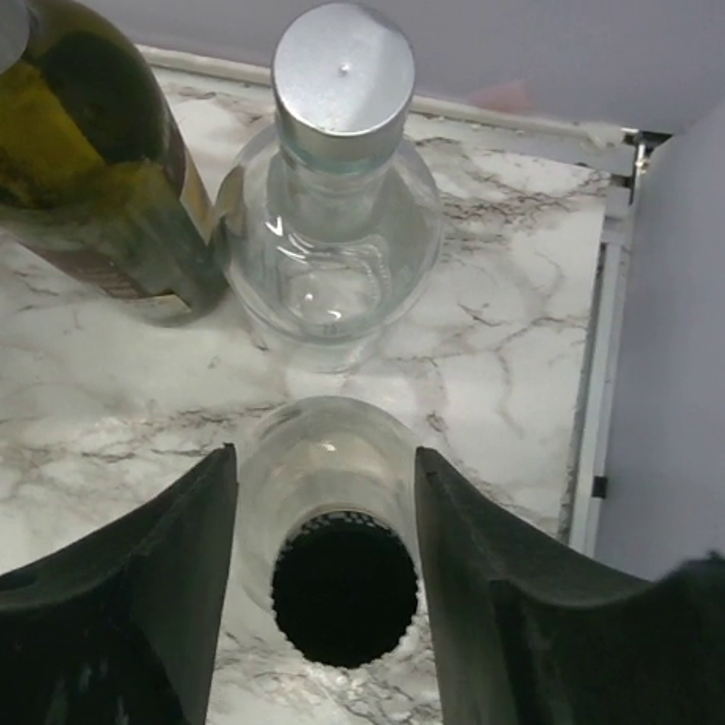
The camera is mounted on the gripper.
Left or right of the gripper: the bottle at <43, 122>? Use a full sentence.
Answer:
With the gripper as reference, the bottle at <43, 122> sits to the left.
How far must I push the gripper forward so the fingertips line up with the bottle at <43, 122>? No need to be exact. Use a full sentence.
Answer:
The gripper's remaining advance to be level with the bottle at <43, 122> is 8 cm.
